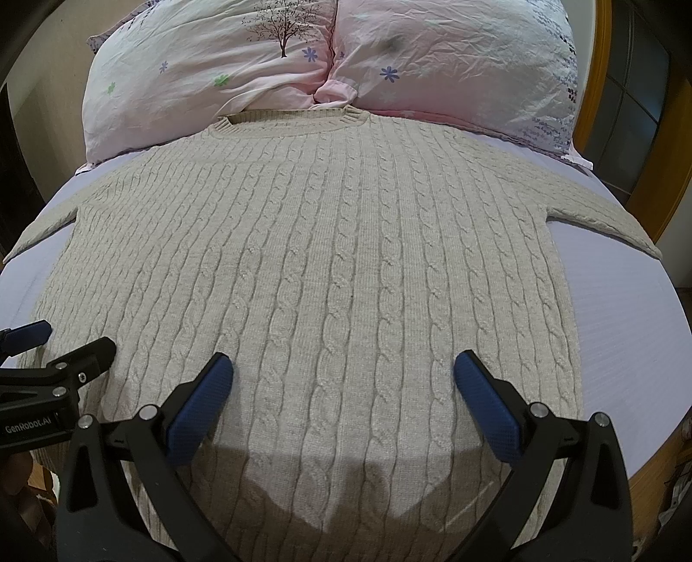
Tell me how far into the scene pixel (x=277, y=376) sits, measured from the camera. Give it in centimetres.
10.2 cm from the camera.
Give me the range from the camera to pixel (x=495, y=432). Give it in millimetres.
I'd estimate 66 mm.
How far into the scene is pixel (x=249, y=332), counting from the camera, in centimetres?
Looks like 11.4 cm.
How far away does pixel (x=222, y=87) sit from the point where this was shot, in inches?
Pixel (x=222, y=87) sits about 10.5 in away.
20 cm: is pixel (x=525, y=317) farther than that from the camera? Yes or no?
no
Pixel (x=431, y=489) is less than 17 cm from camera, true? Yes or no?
yes
